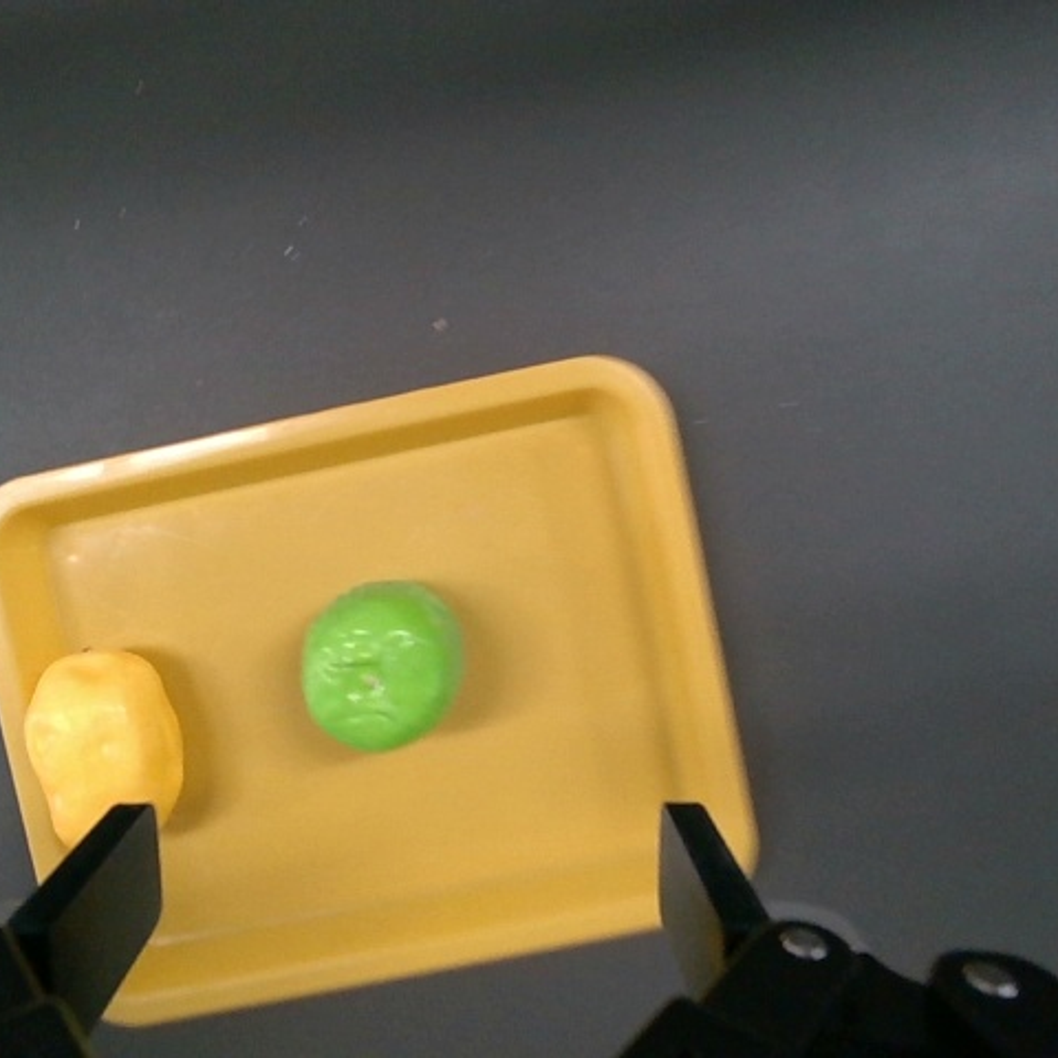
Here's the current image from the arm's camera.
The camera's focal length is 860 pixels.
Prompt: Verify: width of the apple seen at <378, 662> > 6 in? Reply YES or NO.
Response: NO

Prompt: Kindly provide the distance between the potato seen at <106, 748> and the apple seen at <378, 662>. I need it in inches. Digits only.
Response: 4.7

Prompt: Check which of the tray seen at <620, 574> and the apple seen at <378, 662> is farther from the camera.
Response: tray

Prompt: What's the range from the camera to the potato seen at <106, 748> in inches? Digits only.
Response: 13.9

